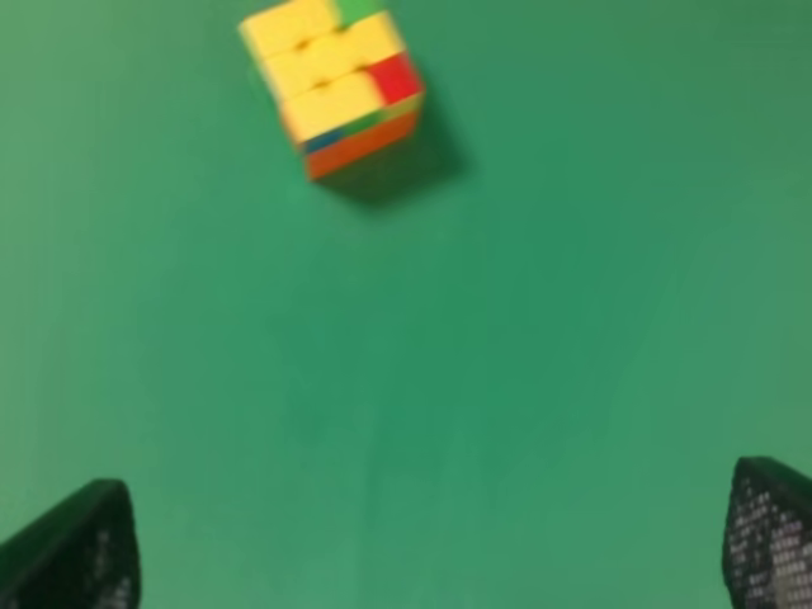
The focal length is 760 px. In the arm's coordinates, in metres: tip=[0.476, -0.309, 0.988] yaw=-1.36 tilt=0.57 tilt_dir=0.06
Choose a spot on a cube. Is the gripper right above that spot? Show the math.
Cube: pixel (331, 57)
Spot straight below the gripper: (363, 466)
Error right in the picture ≈ -0.018 m
Error up in the picture ≈ 0.166 m
Picture right, in the arm's axes = (cos(yaw), sin(yaw)) = (cos(-1.36), sin(-1.36)) = (0.209, -0.978)
Picture up, in the arm's axes = (-sin(yaw), cos(yaw)) = (0.978, 0.209)
Move = error right × picture right + error up × picture up = -0.018 × (0.209, -0.978) + 0.166 × (0.978, 0.209) = (0.159, 0.052) m
Target = tip + move = (0.476, -0.309) + (0.159, 0.052) = (0.635, -0.257) m
Length of the move = √(0.159² + 0.052²) = 0.167 m
Lined up (within 0.02 m)? 0.167 ≥ 0.02, so no
